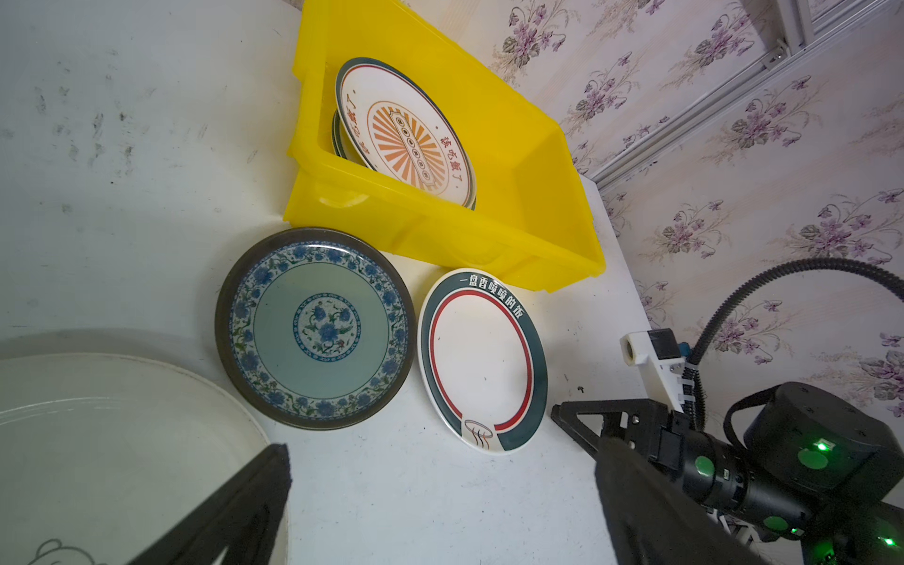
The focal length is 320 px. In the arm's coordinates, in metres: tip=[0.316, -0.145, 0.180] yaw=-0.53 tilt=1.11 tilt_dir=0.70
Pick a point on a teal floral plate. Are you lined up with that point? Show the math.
Teal floral plate: pixel (315, 320)
Where the gripper would land if lowered straight down: (301, 474)
Offset right in the picture ≈ -0.013 m, after correcting for the viewing angle (in raw pixels, the point is right of the landing spot)
Offset up in the picture ≈ 0.099 m
Picture right, in the arm's axes = (cos(yaw), sin(yaw)) = (cos(-0.53), sin(-0.53)) = (0.863, -0.506)
Picture up, in the arm's axes = (-sin(yaw), cos(yaw)) = (0.506, 0.863)
Move = offset right × picture right + offset up × picture up = -0.013 × (0.863, -0.506) + 0.099 × (0.506, 0.863) = (0.039, 0.092) m
Goal = tip + move = (0.316, -0.145) + (0.039, 0.092) = (0.355, -0.053) m
Length of the move = √(0.039² + 0.092²) = 0.100 m
Lined up (within 0.02 m)? 0.100 ≥ 0.02, so no
